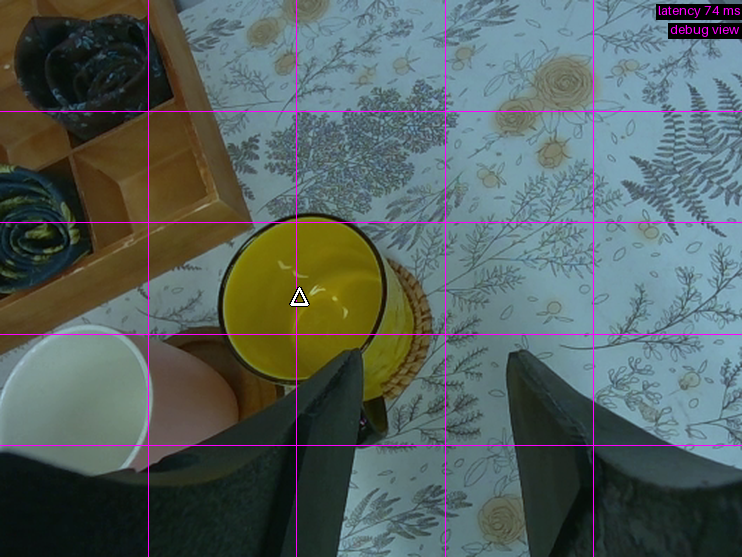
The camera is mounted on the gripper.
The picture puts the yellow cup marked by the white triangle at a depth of 347 mm.
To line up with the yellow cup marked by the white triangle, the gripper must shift left.
